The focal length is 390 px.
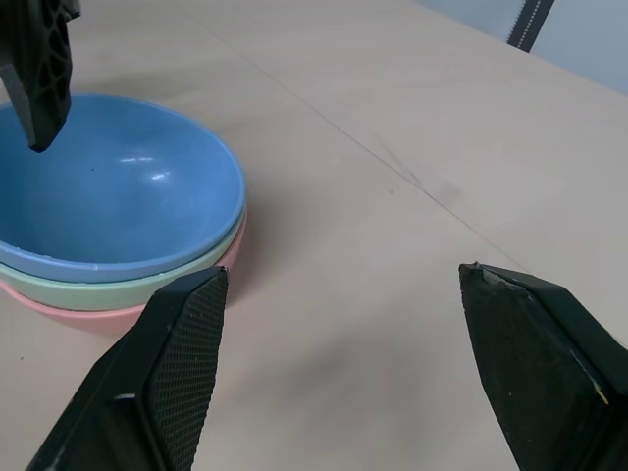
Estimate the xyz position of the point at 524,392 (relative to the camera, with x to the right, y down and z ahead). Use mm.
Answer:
(39, 29, 70)

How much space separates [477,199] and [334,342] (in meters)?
0.198

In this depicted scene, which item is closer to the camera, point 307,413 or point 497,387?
point 497,387

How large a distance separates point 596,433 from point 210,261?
0.161 m

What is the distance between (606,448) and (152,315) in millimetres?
76

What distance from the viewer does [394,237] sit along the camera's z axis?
303mm

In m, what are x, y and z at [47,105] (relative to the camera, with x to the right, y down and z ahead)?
(-0.100, -0.050, 0.146)

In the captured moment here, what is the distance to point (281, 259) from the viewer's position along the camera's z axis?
271 mm

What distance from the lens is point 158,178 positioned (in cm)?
25.5

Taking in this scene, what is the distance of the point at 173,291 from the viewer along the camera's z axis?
3.01 inches

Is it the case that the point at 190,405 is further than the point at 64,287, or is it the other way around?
the point at 64,287

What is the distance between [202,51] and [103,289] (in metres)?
0.398

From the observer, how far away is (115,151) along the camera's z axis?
0.246m

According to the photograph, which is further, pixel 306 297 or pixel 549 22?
pixel 549 22

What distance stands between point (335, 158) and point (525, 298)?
11.97 inches

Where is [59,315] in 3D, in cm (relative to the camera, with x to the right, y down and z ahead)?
(-11.2, 3.6, 17.2)

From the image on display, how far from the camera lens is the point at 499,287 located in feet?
0.265

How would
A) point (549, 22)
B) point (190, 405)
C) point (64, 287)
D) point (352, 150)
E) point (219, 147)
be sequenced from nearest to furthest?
1. point (190, 405)
2. point (64, 287)
3. point (219, 147)
4. point (352, 150)
5. point (549, 22)

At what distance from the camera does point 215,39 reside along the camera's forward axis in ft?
1.632

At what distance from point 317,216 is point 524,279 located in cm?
23.3

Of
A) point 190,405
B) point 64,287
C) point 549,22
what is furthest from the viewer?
point 549,22

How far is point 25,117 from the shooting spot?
144 millimetres

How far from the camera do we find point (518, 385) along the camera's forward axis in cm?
7.2
